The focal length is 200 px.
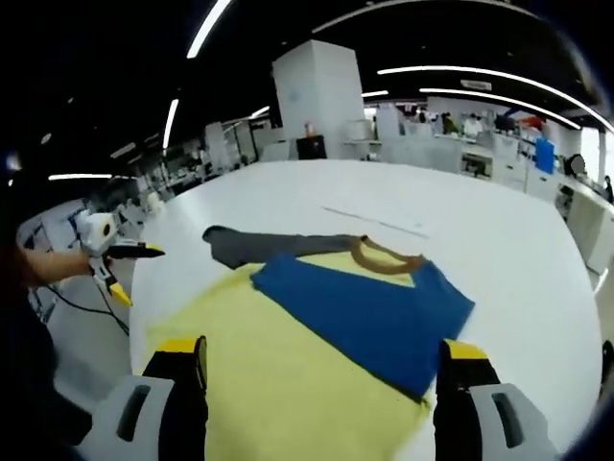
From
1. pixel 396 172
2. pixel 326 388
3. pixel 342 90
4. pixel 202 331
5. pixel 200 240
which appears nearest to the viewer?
pixel 326 388

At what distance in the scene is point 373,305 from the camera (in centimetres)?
24.5

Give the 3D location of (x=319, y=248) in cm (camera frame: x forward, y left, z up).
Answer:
(38.0, -0.6, -0.2)

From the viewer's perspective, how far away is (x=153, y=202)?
1014mm

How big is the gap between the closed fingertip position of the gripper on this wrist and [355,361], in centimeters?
9.3

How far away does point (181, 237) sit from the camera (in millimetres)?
577

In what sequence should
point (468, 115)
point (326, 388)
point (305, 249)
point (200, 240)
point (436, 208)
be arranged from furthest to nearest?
point (468, 115)
point (200, 240)
point (436, 208)
point (305, 249)
point (326, 388)

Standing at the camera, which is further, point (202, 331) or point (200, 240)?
point (200, 240)

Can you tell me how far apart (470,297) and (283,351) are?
0.837 feet

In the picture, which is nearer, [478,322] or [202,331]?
[478,322]

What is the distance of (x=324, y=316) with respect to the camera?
0.25 meters

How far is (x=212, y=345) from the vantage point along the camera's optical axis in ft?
0.74

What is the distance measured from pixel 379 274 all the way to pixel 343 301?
0.07m

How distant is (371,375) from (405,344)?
0.165 ft

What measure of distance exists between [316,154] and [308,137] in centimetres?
27.2

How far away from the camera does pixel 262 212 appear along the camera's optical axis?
60.5cm

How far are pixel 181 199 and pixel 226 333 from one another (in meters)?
1.42

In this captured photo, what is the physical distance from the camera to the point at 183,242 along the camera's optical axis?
53.6 cm

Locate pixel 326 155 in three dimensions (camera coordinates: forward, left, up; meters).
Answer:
(2.781, -0.144, 1.356)

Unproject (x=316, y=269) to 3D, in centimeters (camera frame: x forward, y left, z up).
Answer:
(32.6, 0.1, -3.5)

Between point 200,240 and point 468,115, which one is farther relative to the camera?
point 468,115

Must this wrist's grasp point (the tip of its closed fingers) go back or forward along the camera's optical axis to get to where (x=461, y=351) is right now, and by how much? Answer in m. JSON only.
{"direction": "back", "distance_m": 0.054}

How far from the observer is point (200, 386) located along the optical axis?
0.06m

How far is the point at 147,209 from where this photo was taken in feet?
3.46

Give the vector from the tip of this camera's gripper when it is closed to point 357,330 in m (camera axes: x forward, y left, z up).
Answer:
(0.092, -0.036, -0.041)

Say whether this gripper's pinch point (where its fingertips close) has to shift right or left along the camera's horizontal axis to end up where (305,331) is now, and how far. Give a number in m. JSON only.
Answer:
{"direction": "left", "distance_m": 0.025}

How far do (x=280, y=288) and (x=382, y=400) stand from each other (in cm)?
20.9
